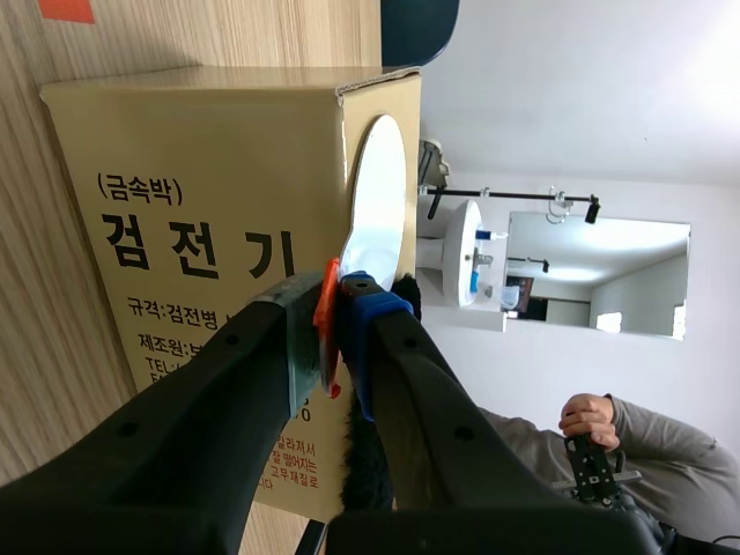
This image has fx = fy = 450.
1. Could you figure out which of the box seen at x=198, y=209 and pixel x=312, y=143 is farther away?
the box seen at x=198, y=209
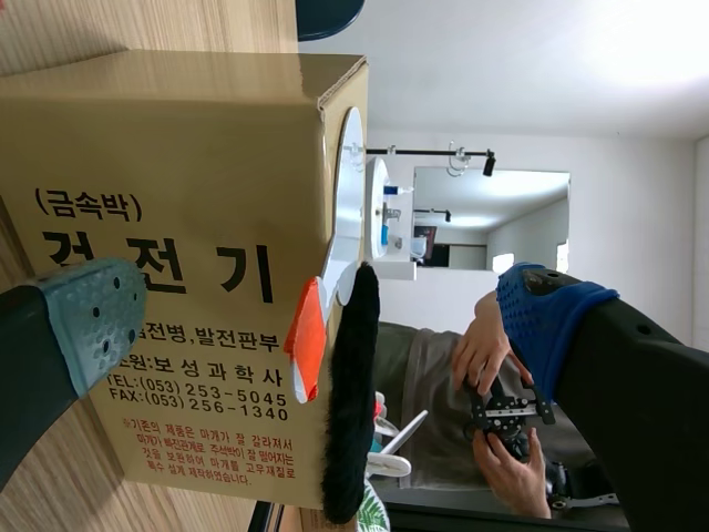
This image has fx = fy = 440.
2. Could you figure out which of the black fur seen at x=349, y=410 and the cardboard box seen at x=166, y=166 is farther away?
the black fur
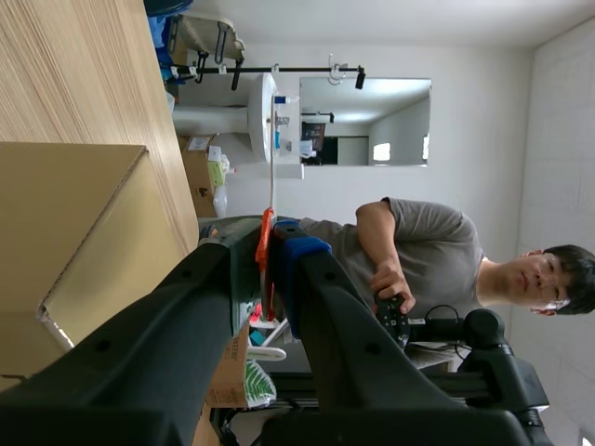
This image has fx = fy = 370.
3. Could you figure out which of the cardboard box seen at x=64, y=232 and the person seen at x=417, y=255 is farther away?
the person
